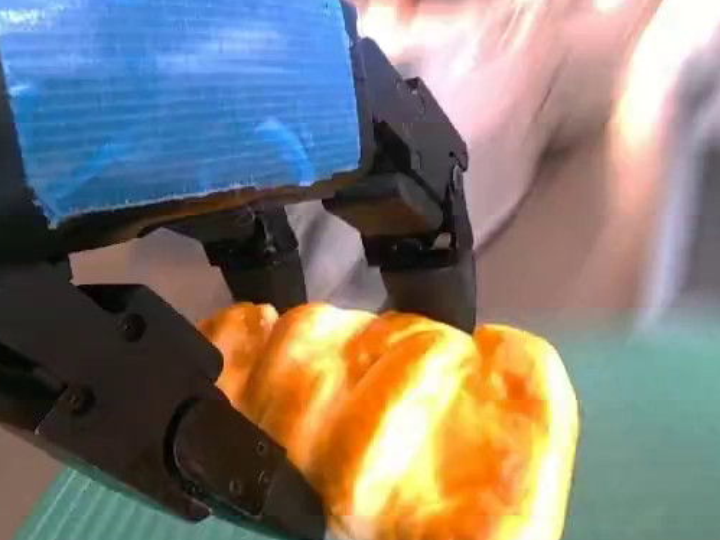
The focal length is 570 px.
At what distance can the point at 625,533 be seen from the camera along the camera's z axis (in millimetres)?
223

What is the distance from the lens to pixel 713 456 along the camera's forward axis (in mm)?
251

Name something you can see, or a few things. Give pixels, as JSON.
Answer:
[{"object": "bread", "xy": [422, 442]}]

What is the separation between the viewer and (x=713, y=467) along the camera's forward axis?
247 mm

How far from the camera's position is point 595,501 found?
9.38 inches
